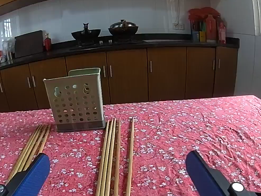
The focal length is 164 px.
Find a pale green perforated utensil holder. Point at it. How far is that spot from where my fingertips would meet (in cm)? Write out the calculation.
Where the fingertips would meet: pixel (119, 151), depth ≈ 12.9 cm
Pale green perforated utensil holder: pixel (76, 100), depth ≈ 37.2 cm
Ahead = object depth − fingertip depth = 37.2 − 12.9 = 24.3 cm
Right of the fingertips ≈ -9.8 cm
Down from the fingertips ≈ -5.2 cm
Straight-line distance = √(ahead² + right² + down²) = √(24.3² + (-9.8)² + (-5.2)²) = 26.7 cm
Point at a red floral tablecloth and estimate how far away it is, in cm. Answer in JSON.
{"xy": [218, 151], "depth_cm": 28.2}
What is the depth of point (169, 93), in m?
1.628
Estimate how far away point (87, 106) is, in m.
0.382
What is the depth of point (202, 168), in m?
0.080
